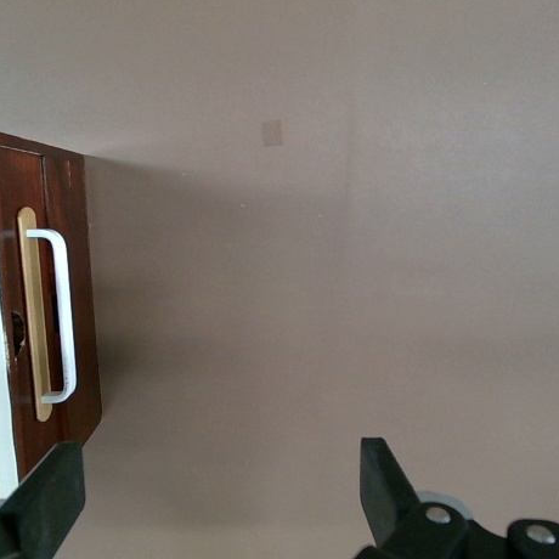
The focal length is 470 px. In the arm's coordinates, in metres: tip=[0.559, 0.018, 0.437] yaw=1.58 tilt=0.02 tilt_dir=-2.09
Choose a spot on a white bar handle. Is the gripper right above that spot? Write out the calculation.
White bar handle: pixel (54, 237)
Where the gripper would land: (248, 262)
Offset right in the image ≈ -0.176 m
Offset up in the image ≈ 0.045 m
Image right, in the arm's axes = (cos(yaw), sin(yaw)) = (cos(1.58), sin(1.58)) = (-0.009, 1.000)
Image up, in the arm's axes = (-sin(yaw), cos(yaw)) = (-1.000, -0.009)
Move = offset right × image right + offset up × image up = -0.176 × (-0.009, 1.000) + 0.045 × (-1.000, -0.009) = (-0.043, -0.176) m
Target = tip + move = (0.559, 0.018) + (-0.043, -0.176) = (0.516, -0.158) m
Length of the move = √((-0.043)² + (-0.176)²) = 0.181 m
Lined up (within 0.02 m)? 0.181 ≥ 0.02, so no
